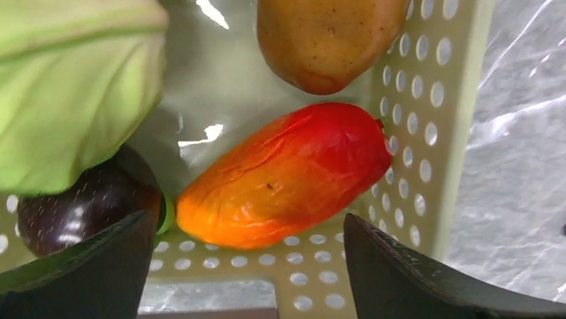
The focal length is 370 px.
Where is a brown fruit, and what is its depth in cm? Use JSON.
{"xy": [331, 20], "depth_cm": 13.2}
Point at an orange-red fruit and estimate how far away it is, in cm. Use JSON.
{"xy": [287, 176], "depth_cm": 16.5}
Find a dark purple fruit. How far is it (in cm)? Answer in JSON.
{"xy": [84, 210], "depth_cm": 15.6}
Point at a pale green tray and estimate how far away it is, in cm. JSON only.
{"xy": [433, 123], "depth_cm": 13.9}
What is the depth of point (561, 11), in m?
0.191
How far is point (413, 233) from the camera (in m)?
0.161
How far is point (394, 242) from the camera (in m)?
0.109
